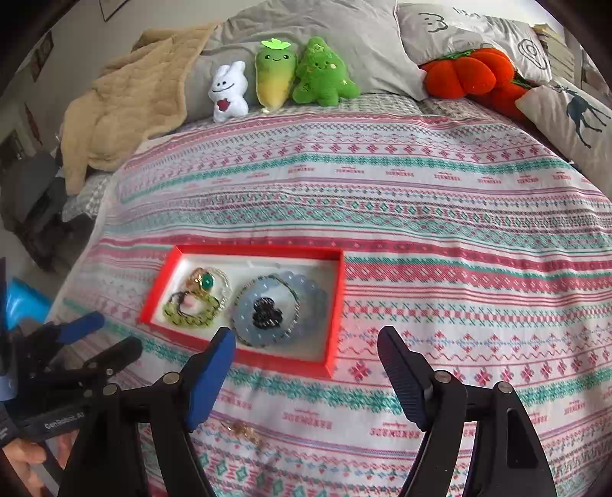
Looking at this photo, is the point at x=365, y=199 or the point at x=456, y=251 farther from where the picture was taken?
Of the two, the point at x=365, y=199 and the point at x=456, y=251, the farther is the point at x=365, y=199.
Based on this photo, what's the distance between the point at x=369, y=236 and the point at x=409, y=292?
The distance from the point at x=369, y=236 to the point at x=409, y=292 is 69 mm.
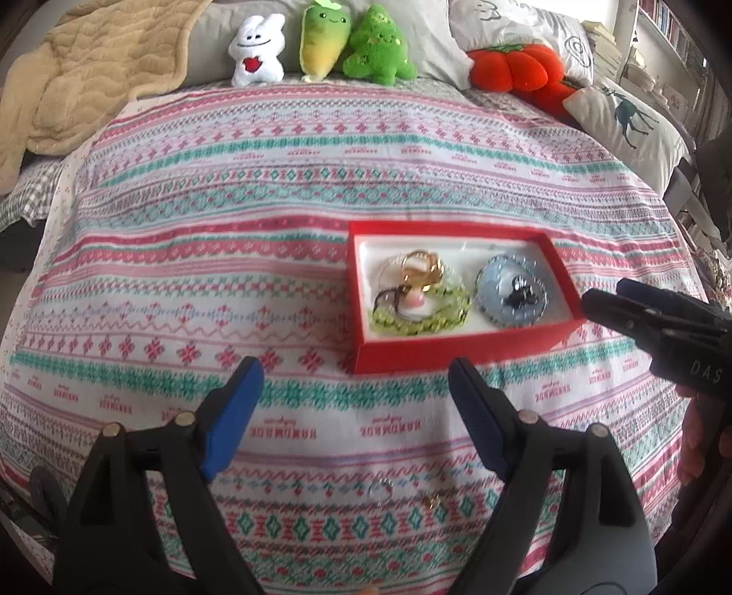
Looking at this photo, is the point at x=435, y=443 or the point at x=122, y=236 farther from where the picture was taken?
Of the two, the point at x=435, y=443 and the point at x=122, y=236, the farther is the point at x=122, y=236.
Based on this photo, what's the distance between the point at x=510, y=435 and the point at x=466, y=410?
The distance from the point at x=510, y=435 to the point at x=466, y=410 is 27 mm.
